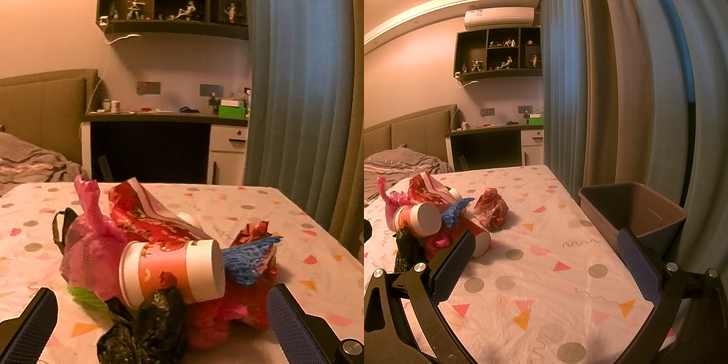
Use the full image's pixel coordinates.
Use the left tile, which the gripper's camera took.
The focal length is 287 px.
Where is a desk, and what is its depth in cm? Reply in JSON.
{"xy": [161, 140], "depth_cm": 164.9}
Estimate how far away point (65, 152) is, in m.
1.71
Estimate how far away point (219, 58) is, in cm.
182.7
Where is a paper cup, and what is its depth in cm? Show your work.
Location: (173, 269)
Edge pixels: (118, 276), (223, 268)
Size in the image = √((223 - 118)² + (276 - 268)²) = 105 px
Actual size ≈ 9.2 cm
Distance from the camera = focal length × actual size / size in the image = 287 × 9.2 / 105 = 25.1 cm
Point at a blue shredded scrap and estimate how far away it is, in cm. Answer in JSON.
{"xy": [247, 261], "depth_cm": 26.5}
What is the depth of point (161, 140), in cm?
164.5
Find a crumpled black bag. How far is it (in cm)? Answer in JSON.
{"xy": [142, 350], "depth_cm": 21.1}
